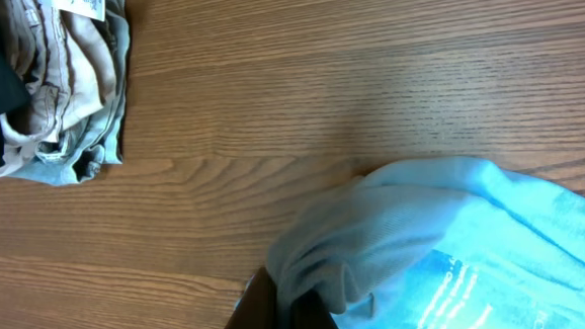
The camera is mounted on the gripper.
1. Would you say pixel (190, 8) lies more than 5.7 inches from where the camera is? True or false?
True.
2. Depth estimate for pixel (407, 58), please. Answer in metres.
0.271 metres.
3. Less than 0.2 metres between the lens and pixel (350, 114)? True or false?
False.
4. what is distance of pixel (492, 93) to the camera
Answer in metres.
0.257 metres.
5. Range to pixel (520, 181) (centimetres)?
24.8 centimetres.
